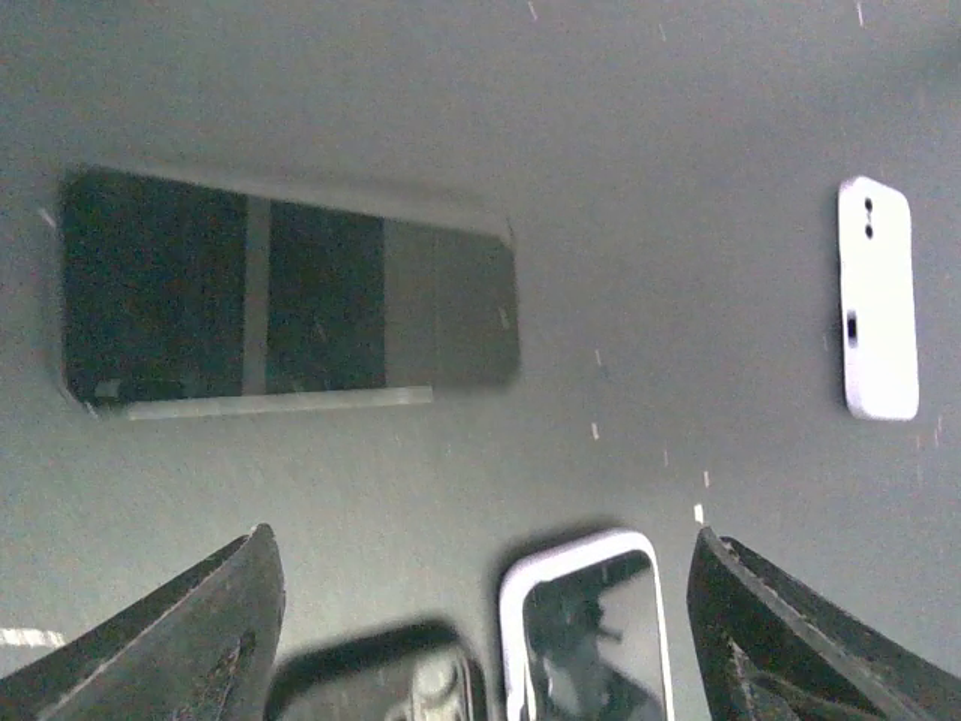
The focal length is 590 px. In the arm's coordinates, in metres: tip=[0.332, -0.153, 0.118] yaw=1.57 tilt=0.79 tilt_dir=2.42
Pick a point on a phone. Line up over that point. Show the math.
Phone: at (882, 391)
Where the gripper would land: (296, 502)
Error right in the picture ~ 0.360 m
Error up in the picture ~ 0.050 m
Picture right, in the arm's axes = (cos(yaw), sin(yaw)) = (cos(1.57), sin(1.57)) = (0.001, 1.000)
Picture up, in the arm's axes = (-sin(yaw), cos(yaw)) = (-1.000, 0.001)
Move = error right * picture right + error up * picture up = 0.360 * (0.001, 1.000) + 0.050 * (-1.000, 0.001) = (-0.050, 0.360) m
New position = tip + move = (0.332, -0.153) + (-0.050, 0.360) = (0.282, 0.207) m
Distance to move = sqrt((-0.050)**2 + 0.360**2) = 0.363 m
Lined up to begin with (within 0.02 m)? 0.363 >= 0.02, so no
